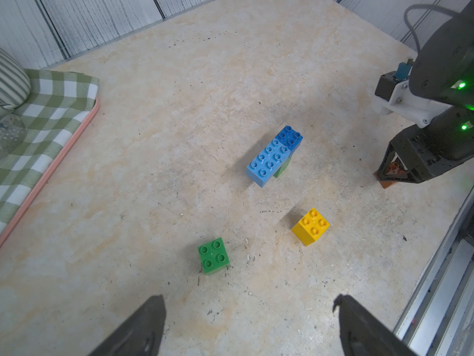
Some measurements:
1. Which side of the frame should the arm head for if it wants to avoid the glossy yellow brick near <311, 226>: left or right?
left
2. Sorting the glossy yellow brick near <311, 226> and the loose green brick near <213, 256> by pixel x in descending order, which comes first, the loose green brick near <213, 256> or the glossy yellow brick near <311, 226>?
the glossy yellow brick
